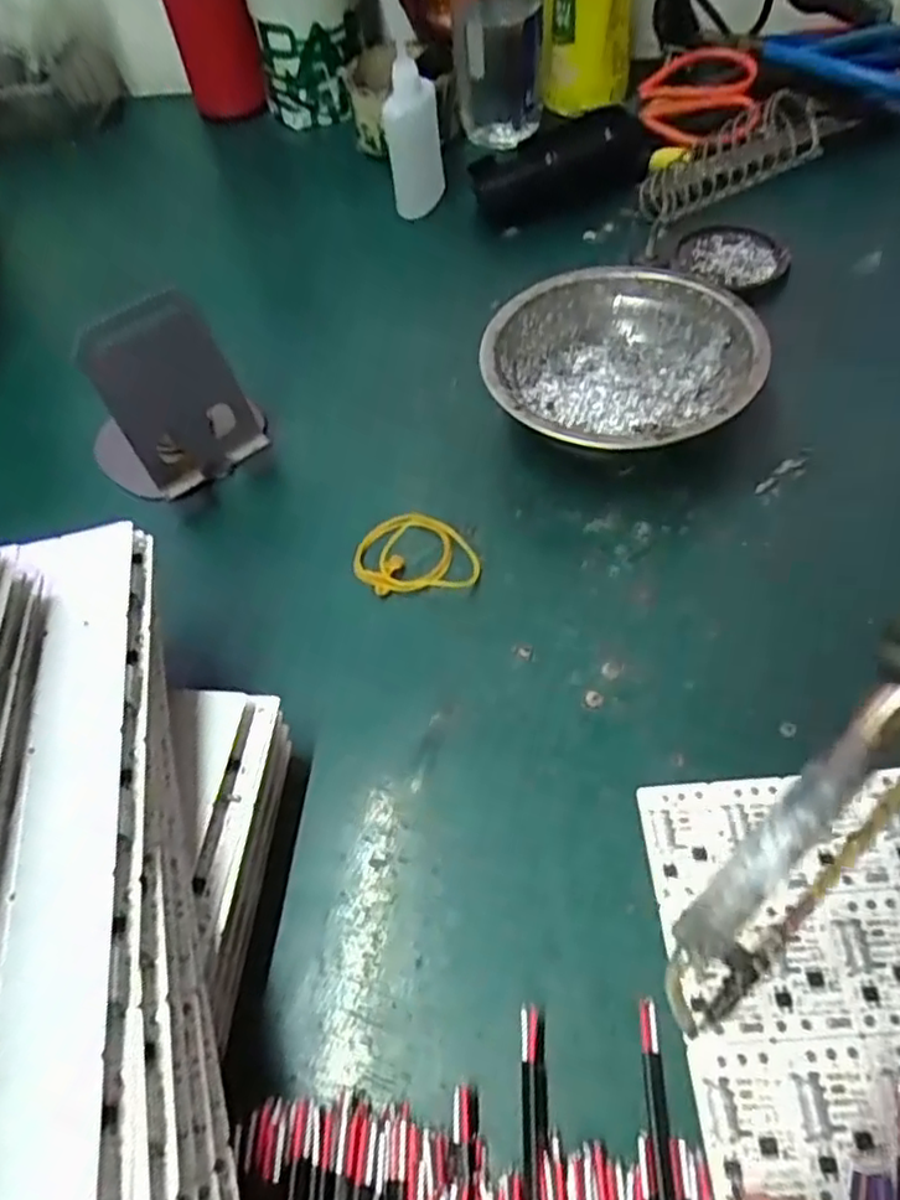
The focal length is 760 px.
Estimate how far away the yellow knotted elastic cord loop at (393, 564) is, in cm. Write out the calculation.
Endpoints: (352, 568), (479, 556)
Real span ≈ 5.8 cm
Apparent span = sqrt((479 - 352)^2 + (568 - 556)^2) = 128 px
Distance = focal length * real span / apparent span = 760 * 5.8 / 128 = 34.4 cm
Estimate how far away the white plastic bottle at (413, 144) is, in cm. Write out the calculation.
Endpoints: (402, 45), (420, 219)
Real span ≈ 11.1 cm
Apparent span = sqrt((420 - 402)^2 + (219 - 45)^2) = 175 px
Distance = focal length * real span / apparent span = 760 * 11.1 / 175 = 48.2 cm
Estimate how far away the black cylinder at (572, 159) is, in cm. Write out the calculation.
Endpoints: (475, 197), (652, 138)
Real span ≈ 11.8 cm
Apparent span = sqrt((652 - 475)^2 + (197 - 138)^2) = 187 px
Distance = focal length * real span / apparent span = 760 * 11.8 / 187 = 48.0 cm
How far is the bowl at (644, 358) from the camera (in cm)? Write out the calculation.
Endpoints: (479, 358), (772, 358)
Real span ≈ 14.1 cm
Apparent span = 772 - 479 = 293 px
Distance = focal length * real span / apparent span = 760 * 14.1 / 293 = 36.6 cm
